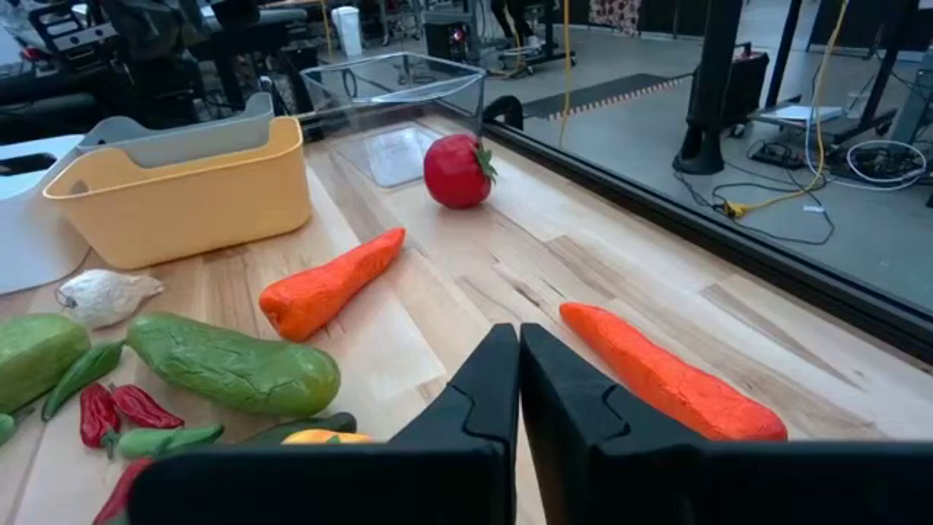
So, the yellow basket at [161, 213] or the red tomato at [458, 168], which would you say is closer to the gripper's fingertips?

the red tomato

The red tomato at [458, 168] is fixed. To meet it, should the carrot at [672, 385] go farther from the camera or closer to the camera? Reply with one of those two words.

farther

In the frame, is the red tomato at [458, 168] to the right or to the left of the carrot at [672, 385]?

left

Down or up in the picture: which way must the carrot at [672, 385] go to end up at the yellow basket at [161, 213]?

up

